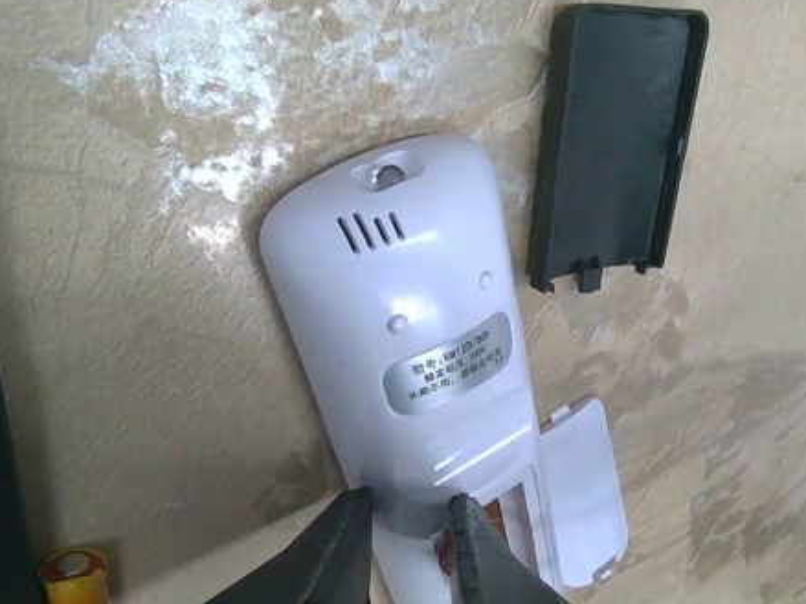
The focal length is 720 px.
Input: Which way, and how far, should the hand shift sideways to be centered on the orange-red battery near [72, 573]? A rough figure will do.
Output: Left 6 centimetres.
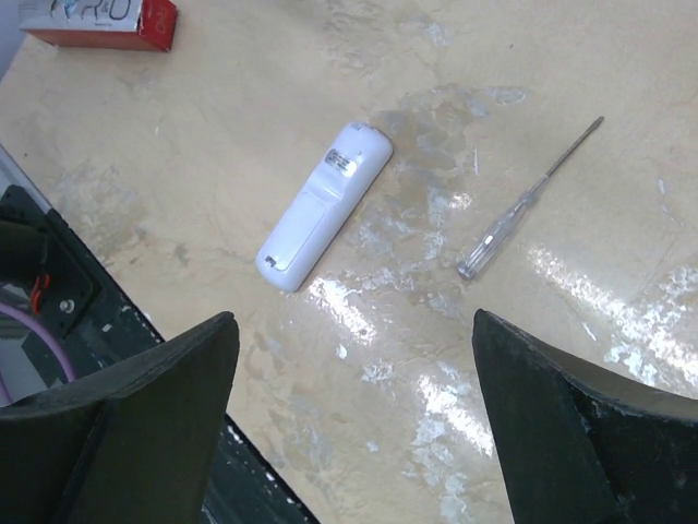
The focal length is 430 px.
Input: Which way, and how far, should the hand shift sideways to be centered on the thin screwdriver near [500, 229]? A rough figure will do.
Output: Right 10 centimetres.
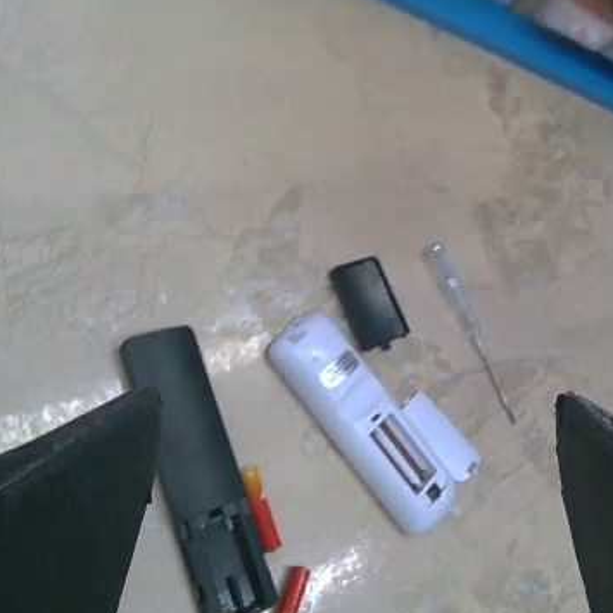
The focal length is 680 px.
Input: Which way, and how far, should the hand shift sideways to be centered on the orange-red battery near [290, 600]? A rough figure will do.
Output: Left 4 centimetres.
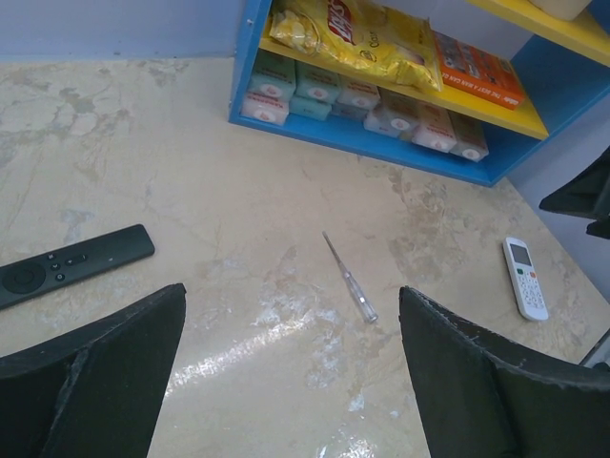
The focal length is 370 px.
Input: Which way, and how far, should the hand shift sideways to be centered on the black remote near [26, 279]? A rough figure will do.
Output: Left 25 centimetres.
